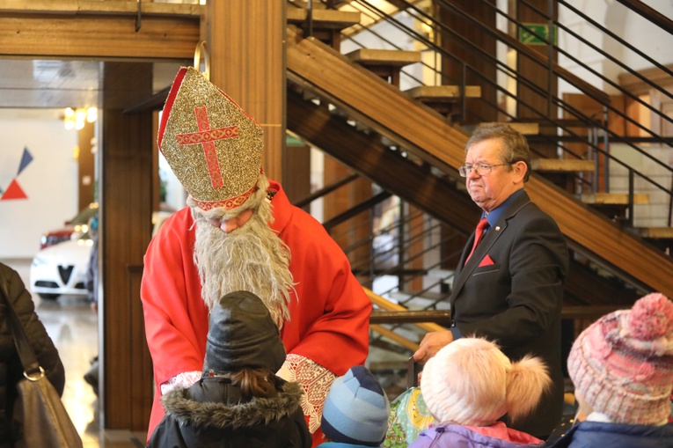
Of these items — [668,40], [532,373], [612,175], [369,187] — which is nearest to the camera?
[532,373]

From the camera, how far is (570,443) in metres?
1.80

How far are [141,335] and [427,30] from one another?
4870mm

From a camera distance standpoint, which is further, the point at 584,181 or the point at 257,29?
the point at 584,181

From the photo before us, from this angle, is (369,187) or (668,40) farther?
(369,187)

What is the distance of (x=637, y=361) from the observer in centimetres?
169

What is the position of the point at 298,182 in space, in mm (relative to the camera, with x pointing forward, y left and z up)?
(10273, 416, 454)

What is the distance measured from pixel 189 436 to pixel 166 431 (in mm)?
81

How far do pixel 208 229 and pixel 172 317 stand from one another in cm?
27

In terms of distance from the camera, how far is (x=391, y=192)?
579cm

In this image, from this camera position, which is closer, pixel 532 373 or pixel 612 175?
pixel 532 373

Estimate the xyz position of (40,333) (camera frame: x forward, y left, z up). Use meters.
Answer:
(2.83, 0.90, -0.33)

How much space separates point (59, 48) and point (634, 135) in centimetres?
559

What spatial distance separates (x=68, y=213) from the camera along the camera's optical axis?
2097cm

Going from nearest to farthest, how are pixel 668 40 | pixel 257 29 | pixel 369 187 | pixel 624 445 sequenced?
pixel 624 445 → pixel 257 29 → pixel 668 40 → pixel 369 187

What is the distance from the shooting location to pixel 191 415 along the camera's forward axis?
1937mm

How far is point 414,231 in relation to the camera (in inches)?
420

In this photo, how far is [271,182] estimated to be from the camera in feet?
9.23

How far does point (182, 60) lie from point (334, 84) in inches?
28.3

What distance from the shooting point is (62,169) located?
68.5 ft

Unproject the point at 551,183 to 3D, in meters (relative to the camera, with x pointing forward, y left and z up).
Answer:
(4.56, -1.05, 0.20)

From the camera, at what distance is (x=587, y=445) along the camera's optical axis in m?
1.74

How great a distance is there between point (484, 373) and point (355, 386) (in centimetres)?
28
